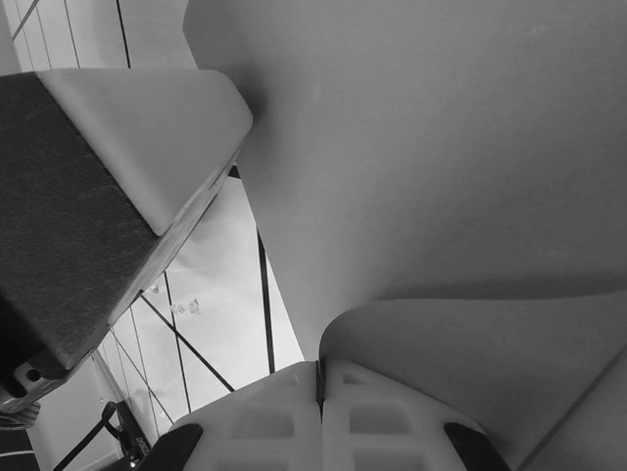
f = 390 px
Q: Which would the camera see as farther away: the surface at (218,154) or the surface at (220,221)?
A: The surface at (220,221)
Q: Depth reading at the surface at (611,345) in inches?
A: Around 2.1in
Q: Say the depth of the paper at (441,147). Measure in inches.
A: Around 2.6in
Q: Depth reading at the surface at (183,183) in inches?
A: Around 3.1in
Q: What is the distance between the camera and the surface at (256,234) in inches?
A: Around 4.8in
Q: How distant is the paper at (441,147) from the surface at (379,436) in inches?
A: Around 1.9in
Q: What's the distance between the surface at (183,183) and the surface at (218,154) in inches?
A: Around 0.5in
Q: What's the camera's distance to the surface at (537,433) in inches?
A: Around 2.5in
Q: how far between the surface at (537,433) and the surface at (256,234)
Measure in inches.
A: Around 3.5in
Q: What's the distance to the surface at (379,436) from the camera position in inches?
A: Around 2.4in
